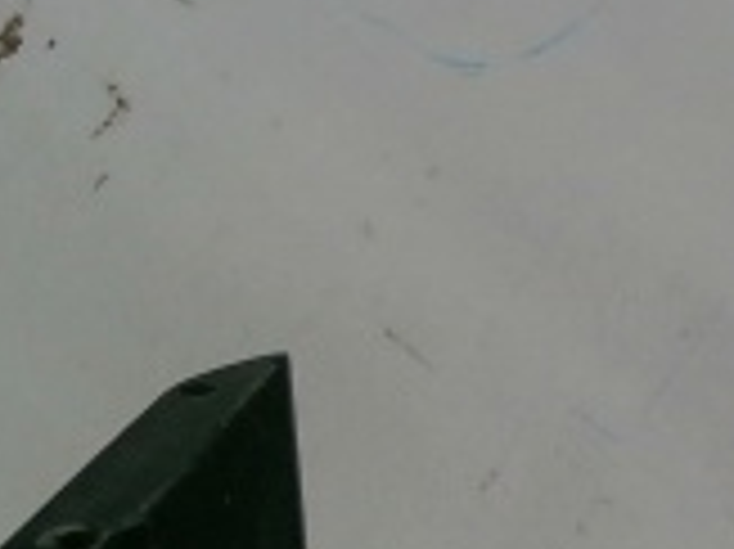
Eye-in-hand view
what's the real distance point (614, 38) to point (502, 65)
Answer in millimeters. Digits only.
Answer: 30
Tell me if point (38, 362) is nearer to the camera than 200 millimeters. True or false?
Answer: False
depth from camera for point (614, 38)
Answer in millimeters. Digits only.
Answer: 248
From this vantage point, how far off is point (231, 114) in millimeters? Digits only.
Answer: 267
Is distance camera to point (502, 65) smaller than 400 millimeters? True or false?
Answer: True
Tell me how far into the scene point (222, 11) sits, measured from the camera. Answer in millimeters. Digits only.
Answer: 269
